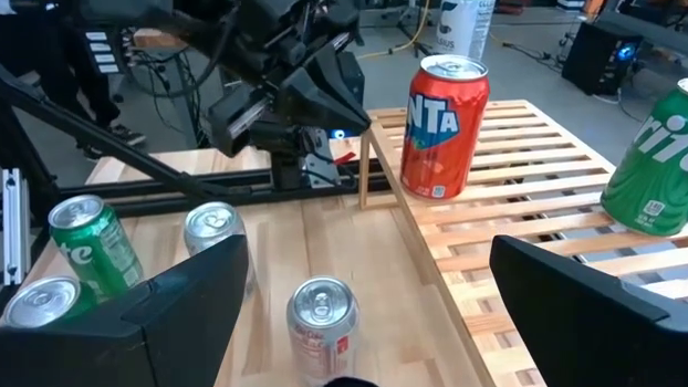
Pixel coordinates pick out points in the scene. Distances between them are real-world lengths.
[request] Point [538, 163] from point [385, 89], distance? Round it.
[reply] approx. 273 centimeters
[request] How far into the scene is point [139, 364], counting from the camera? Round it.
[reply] approx. 6 centimeters
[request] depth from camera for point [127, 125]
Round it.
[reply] approx. 251 centimeters
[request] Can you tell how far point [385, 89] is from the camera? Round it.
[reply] approx. 301 centimeters
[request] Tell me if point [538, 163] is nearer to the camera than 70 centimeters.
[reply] yes
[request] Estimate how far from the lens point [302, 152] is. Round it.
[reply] approx. 56 centimeters
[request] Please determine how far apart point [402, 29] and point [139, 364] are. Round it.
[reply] approx. 485 centimeters
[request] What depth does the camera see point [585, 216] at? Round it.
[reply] approx. 33 centimeters
